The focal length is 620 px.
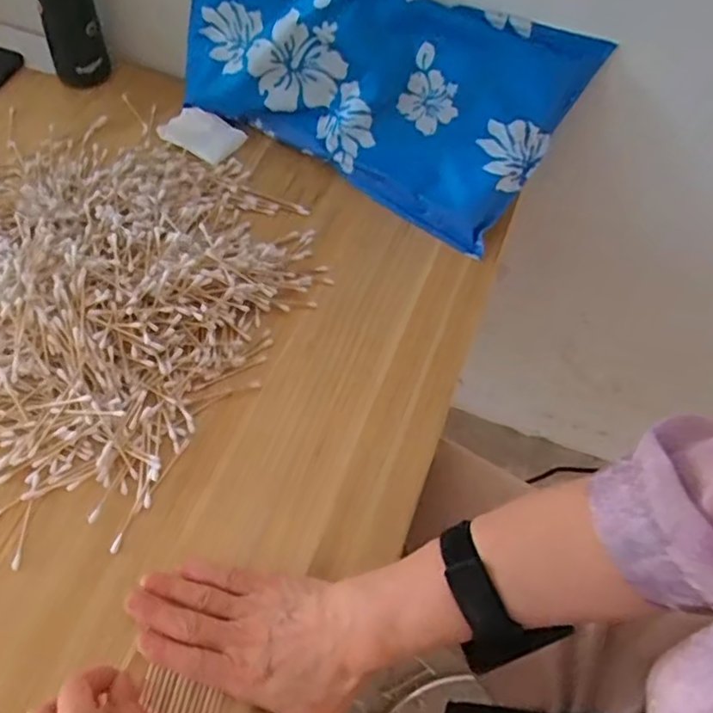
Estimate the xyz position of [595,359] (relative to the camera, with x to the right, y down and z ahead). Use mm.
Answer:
(284, 4, 810)

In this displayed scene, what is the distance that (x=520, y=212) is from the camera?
650mm

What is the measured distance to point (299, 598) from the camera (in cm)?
41.2

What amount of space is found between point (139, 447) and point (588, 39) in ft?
1.536

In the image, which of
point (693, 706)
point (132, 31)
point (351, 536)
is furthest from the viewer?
point (132, 31)

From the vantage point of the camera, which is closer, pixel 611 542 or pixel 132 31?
pixel 611 542

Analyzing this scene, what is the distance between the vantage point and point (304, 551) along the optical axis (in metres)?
0.471

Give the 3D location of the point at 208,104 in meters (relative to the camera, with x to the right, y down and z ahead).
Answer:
(-0.154, -0.260, 0.623)

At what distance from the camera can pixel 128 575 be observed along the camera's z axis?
430 mm

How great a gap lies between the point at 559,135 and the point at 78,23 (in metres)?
0.489

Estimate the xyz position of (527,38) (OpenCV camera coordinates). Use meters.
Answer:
(0.132, -0.253, 0.515)

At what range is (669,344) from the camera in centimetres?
75.9

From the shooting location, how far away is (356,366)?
1.778ft

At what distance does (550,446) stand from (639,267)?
1.221 ft

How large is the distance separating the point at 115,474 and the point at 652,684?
358 mm

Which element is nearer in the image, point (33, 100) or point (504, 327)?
point (33, 100)

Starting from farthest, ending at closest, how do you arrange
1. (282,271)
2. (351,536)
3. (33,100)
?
(33,100) > (282,271) > (351,536)

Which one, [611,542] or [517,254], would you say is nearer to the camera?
[611,542]

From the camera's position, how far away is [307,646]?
0.389 m

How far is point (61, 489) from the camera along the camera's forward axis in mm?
442

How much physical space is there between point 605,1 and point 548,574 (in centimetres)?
35.7

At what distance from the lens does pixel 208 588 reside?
1.379 feet

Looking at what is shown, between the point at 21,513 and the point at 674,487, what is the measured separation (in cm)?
41.6
